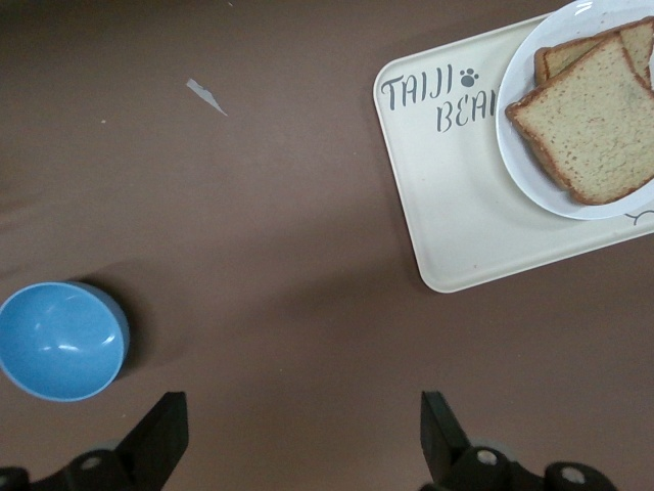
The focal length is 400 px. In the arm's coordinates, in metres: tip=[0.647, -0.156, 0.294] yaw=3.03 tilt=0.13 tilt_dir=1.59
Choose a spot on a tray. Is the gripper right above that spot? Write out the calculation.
Tray: pixel (460, 215)
Going straight down, the gripper lands at: (316, 248)
Offset right in the image ≈ 0.166 m
Offset up in the image ≈ 0.034 m
Image right, in the arm's axes = (cos(yaw), sin(yaw)) = (cos(3.03), sin(3.03)) = (-0.994, 0.111)
Image up, in the arm's axes = (-sin(yaw), cos(yaw)) = (-0.111, -0.994)
Move = offset right × image right + offset up × image up = 0.166 × (-0.994, 0.111) + 0.034 × (-0.111, -0.994) = (-0.169, -0.015) m
Target = tip + move = (0.647, -0.156) + (-0.169, -0.015) = (0.478, -0.171) m
Distance to move = √((-0.169)² + (-0.015)²) = 0.170 m
Lined up (within 0.02 m)? 0.170 ≥ 0.02, so no
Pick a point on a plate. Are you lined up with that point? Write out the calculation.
Plate: pixel (522, 174)
Going straight down, the gripper lands at: (316, 248)
Offset right in the image ≈ 0.224 m
Offset up in the image ≈ 0.079 m
Image right, in the arm's axes = (cos(yaw), sin(yaw)) = (cos(3.03), sin(3.03)) = (-0.994, 0.111)
Image up, in the arm's axes = (-sin(yaw), cos(yaw)) = (-0.111, -0.994)
Move = offset right × image right + offset up × image up = 0.224 × (-0.994, 0.111) + 0.079 × (-0.111, -0.994) = (-0.231, -0.054) m
Target = tip + move = (0.647, -0.156) + (-0.231, -0.054) = (0.416, -0.210) m
Distance to move = √((-0.231)² + (-0.054)²) = 0.237 m
Lined up (within 0.02 m)? 0.237 ≥ 0.02, so no
